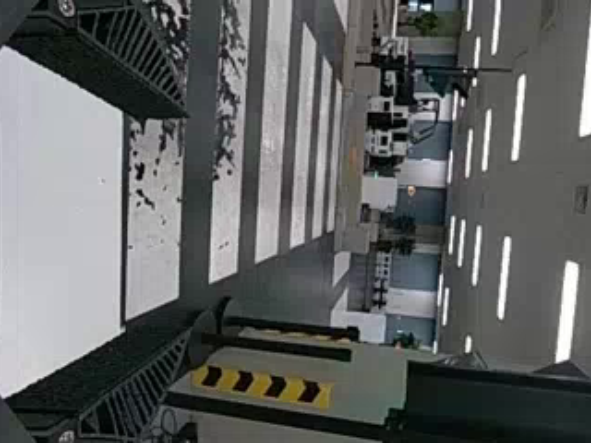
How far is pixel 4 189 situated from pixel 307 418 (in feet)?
3.812

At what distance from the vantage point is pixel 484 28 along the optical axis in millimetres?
8818

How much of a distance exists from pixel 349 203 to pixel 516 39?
12.300 feet

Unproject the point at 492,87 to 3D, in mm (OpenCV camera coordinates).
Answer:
(4002, -2730, 7776)

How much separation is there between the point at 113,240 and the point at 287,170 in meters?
2.263

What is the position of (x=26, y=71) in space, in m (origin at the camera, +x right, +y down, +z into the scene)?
(-0.777, -0.439, 1.236)

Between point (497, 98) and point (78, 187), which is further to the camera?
point (497, 98)

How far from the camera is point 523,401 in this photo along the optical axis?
1.265 metres

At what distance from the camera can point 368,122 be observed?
887.1cm

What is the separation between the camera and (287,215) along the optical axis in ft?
12.649

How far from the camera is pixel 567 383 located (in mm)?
1259

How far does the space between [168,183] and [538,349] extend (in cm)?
425.8

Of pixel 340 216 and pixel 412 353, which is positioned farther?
pixel 340 216

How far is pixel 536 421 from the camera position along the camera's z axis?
1.230 metres

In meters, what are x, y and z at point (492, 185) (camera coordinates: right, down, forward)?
(3.660, -0.671, 7.132)

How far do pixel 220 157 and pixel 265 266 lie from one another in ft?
3.953

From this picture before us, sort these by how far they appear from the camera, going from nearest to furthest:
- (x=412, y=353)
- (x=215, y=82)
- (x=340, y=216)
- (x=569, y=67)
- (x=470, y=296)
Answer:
(x=215, y=82) → (x=412, y=353) → (x=569, y=67) → (x=340, y=216) → (x=470, y=296)

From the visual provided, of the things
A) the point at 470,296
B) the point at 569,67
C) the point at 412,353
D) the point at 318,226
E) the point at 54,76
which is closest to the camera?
the point at 54,76

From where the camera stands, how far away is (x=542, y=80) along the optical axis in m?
4.732

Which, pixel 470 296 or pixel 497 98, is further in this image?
pixel 470 296

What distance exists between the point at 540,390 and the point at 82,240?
166.4cm

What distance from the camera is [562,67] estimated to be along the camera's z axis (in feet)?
13.502

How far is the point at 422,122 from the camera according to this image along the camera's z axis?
41.511 feet
